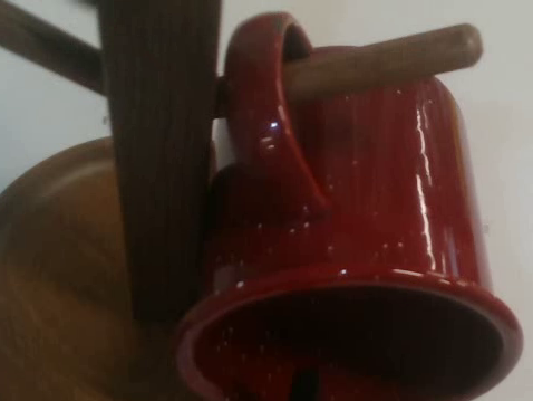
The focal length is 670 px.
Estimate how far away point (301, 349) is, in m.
0.245
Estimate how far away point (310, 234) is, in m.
0.167
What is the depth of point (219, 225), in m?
0.190
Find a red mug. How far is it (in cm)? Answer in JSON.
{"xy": [347, 268], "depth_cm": 15.8}
